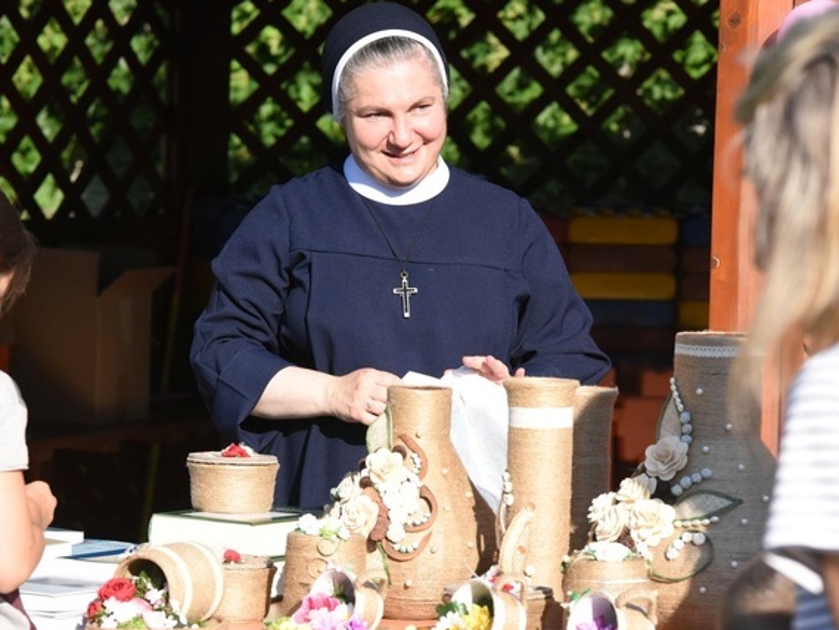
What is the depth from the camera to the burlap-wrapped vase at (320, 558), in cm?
449.9
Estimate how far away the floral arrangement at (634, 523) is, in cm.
445.6
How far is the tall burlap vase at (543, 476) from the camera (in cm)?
450.2
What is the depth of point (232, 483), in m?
4.687
